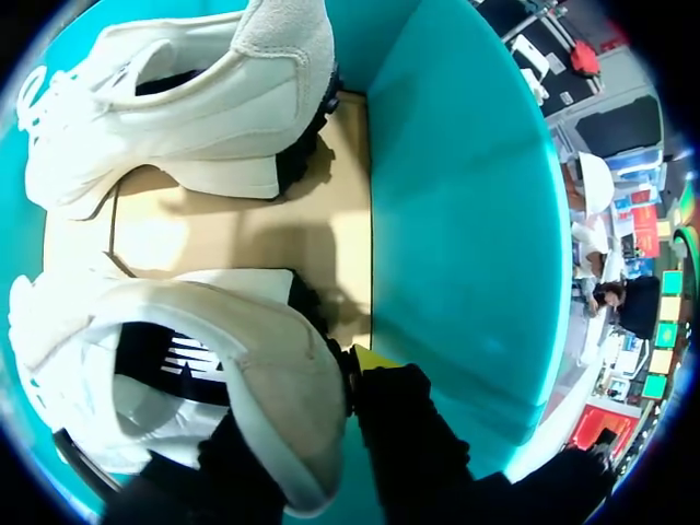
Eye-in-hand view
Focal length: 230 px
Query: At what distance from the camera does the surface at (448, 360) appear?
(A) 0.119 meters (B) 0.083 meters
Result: B
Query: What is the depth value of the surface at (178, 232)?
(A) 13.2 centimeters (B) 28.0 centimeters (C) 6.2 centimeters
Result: A
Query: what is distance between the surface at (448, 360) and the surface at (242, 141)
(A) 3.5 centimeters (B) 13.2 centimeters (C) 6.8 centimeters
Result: B
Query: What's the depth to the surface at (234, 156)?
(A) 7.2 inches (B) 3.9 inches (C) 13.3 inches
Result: B
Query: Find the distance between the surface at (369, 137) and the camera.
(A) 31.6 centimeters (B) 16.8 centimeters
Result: B
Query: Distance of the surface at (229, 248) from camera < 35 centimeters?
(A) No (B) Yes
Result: B
